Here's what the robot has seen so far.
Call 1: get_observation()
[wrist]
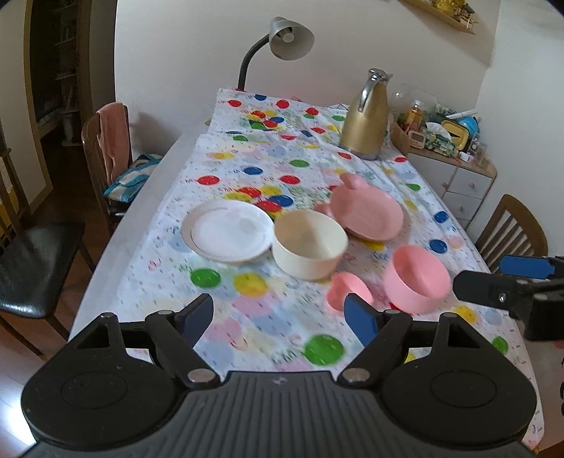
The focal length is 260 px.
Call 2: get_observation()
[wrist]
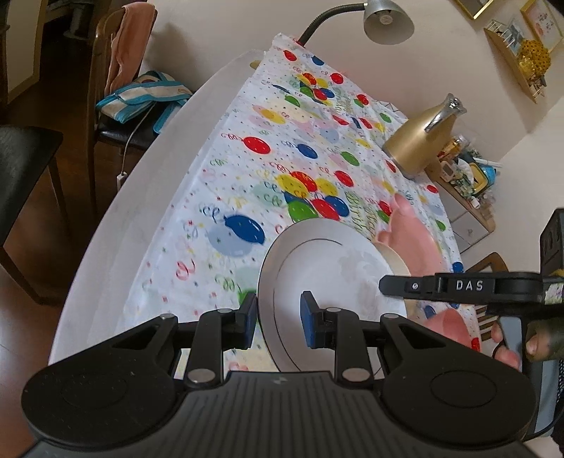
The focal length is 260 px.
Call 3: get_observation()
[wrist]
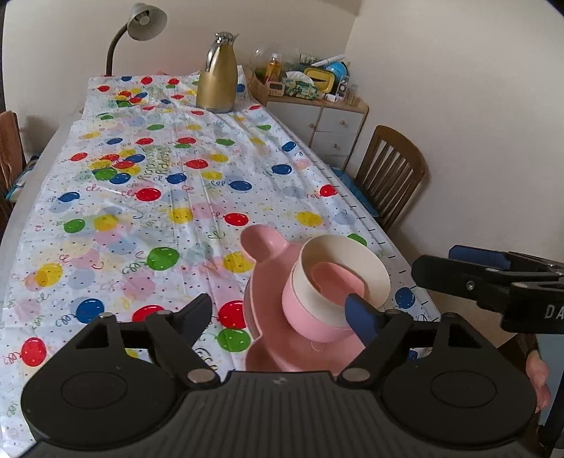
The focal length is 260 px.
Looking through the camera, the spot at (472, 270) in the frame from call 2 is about 109.7cm away.
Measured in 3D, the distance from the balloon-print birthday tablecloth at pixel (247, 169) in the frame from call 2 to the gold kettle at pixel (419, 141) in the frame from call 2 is 53.2cm.
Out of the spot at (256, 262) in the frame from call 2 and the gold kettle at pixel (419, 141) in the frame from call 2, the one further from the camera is the gold kettle at pixel (419, 141) in the frame from call 2.
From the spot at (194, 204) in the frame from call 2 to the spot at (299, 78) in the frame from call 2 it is 59.3cm.
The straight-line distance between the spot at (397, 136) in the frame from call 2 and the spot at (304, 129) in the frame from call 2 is 33.1cm.
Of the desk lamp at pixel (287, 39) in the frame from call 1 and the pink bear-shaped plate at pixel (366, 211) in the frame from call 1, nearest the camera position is the pink bear-shaped plate.
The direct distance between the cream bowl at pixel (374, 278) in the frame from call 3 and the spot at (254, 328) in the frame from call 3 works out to 15.5cm.
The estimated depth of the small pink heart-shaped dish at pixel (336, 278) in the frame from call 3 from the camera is 32.3cm.
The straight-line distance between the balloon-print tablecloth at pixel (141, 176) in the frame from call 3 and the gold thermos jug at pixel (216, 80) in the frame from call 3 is 46.9cm.
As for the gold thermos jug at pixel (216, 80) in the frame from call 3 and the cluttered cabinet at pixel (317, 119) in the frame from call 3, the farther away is the cluttered cabinet.
